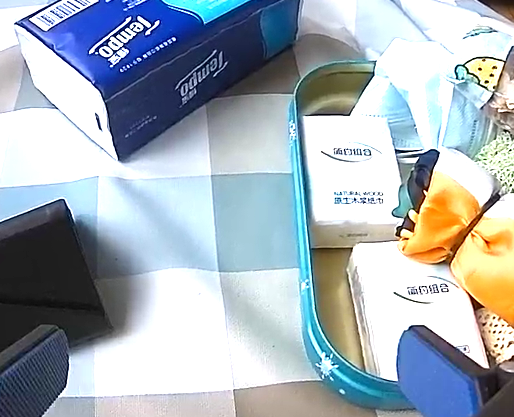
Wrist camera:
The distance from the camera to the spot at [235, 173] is 33 cm.
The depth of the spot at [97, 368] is 26 cm.
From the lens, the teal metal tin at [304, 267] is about 27 cm away.
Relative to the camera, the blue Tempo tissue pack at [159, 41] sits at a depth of 31 cm.
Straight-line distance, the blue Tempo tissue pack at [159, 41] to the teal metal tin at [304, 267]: 15 cm.
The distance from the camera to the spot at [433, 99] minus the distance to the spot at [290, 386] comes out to 5 cm.
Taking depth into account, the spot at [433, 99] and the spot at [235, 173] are 12 cm apart.
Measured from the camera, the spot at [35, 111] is 35 cm away.
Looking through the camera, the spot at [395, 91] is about 33 cm away.
